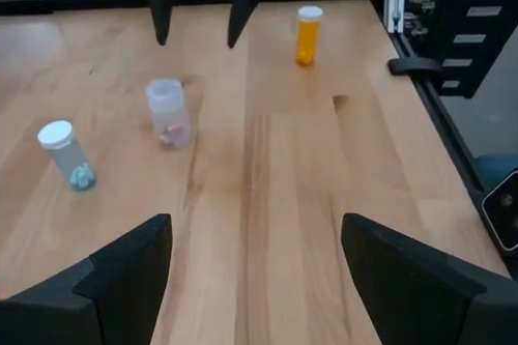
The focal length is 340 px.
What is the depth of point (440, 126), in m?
0.321
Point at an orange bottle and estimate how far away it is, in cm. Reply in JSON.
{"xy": [307, 36], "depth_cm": 37.8}
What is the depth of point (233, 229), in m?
0.261
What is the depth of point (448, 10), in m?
0.508
